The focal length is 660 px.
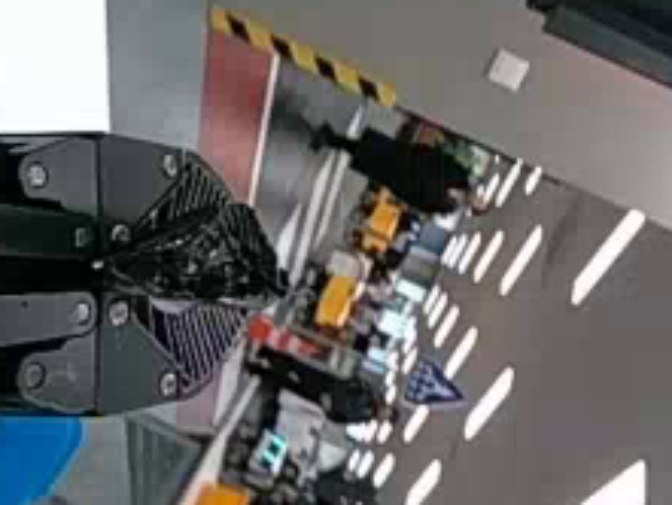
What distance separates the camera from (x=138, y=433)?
7.980 ft

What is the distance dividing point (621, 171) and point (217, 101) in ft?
6.079

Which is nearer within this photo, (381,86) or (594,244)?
(381,86)

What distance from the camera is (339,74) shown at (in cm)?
268.4

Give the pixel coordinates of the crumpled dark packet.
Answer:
(199, 247)

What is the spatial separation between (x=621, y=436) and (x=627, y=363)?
541 mm

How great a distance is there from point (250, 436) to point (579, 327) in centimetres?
555.0

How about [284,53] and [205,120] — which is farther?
[205,120]

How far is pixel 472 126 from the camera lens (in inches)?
103.15

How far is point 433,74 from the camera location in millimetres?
2534

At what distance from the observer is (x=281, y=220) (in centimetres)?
569.6

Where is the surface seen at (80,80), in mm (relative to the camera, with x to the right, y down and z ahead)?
(-216, -148, 622)

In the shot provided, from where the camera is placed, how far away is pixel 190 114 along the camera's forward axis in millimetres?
3005

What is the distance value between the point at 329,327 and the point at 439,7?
22.670 feet

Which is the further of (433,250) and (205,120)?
(433,250)

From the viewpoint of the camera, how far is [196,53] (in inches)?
110.89

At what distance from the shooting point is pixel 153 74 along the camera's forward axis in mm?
2555

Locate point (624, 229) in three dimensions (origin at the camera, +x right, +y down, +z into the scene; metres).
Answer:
(2.284, -0.186, 4.926)
